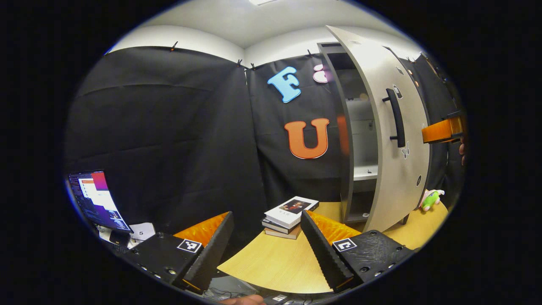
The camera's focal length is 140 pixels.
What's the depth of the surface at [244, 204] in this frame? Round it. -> It's about 85 cm away.
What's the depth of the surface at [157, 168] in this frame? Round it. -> It's about 48 cm away.
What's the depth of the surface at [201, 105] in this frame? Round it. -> It's about 67 cm away.
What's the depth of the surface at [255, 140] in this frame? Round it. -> It's about 100 cm away.
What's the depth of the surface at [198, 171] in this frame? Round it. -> It's about 66 cm away.
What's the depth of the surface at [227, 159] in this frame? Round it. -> It's about 79 cm away.
